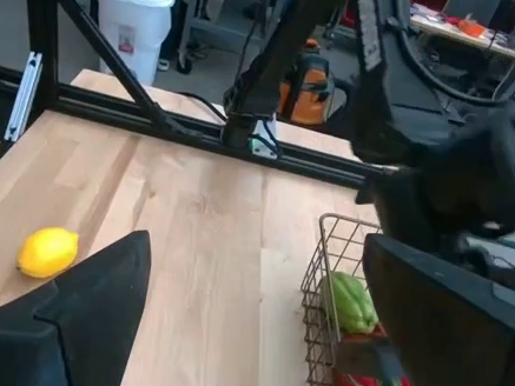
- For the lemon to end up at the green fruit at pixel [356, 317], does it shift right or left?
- Right
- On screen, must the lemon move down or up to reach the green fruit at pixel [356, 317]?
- Down
